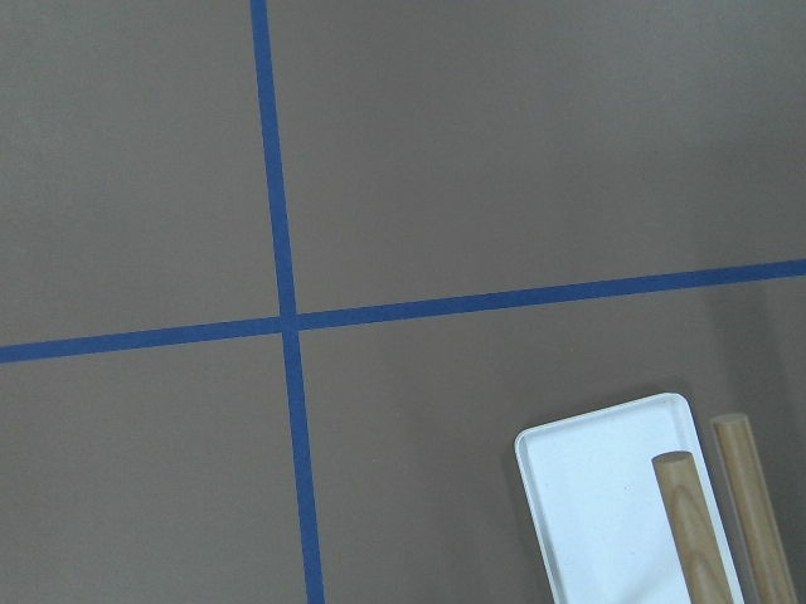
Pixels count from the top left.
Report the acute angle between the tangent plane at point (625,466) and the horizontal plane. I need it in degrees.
2
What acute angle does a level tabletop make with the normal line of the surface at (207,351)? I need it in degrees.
90
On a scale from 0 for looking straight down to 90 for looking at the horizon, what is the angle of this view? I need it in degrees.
5
